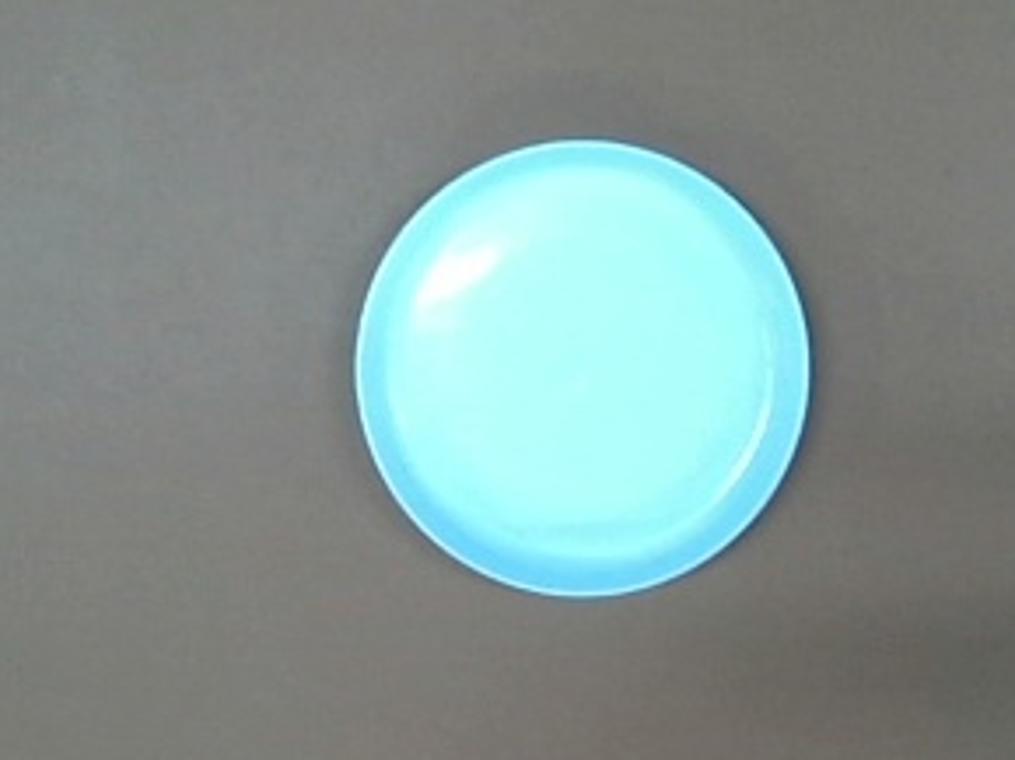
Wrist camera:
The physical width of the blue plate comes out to 7 inches.
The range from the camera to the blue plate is 22 inches.
